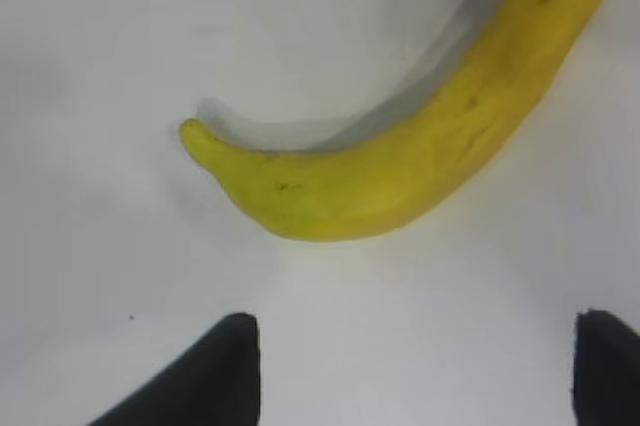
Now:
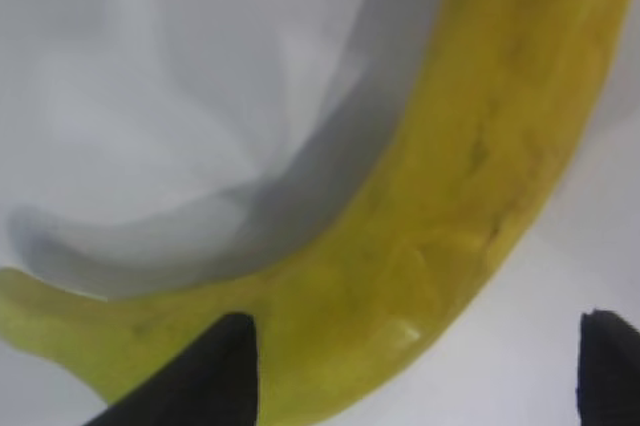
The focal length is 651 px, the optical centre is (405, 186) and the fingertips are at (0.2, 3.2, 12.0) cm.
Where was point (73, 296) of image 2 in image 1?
[229, 143]
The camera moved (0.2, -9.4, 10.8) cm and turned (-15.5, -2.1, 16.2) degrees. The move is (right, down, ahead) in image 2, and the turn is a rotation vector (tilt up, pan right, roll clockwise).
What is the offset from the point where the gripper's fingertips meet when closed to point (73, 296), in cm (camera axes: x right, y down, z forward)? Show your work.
Same point in image 1: (229, 143)
Lens distortion: small
With the camera's turn undone = (229, 143) rotated by (15.5, 2.1, -16.2) degrees = (216, 13)
Disparity in y = 13 - 296 = -283 px
Pixels from centre = 13 - 186 = -173 px
Depth = (focal length * move down - pixels from centre * move ahead) / disparity = (651 * (-9.4) - (-173) * 10.8) / (-283) = (-6119.4 - (-1868.4)) / (-283) = -4251 / (-283) = 15.0 cm
Right of the camera = (x - centre x) * depth / focal length = (73 - 405) * 15.0 / 651 = -7.6 cm
Down from the camera = (y - centre y) * depth / focal length = (296 - 186) * 15.0 / 651 = 2.5 cm
From the fingertips = (right, down, depth) - fingertips = (-7.6, 2.5, 15.0) - (0.2, 3.2, 12.0) = (-7.8, -0.7, 3.0) cm
Between the fingers? no
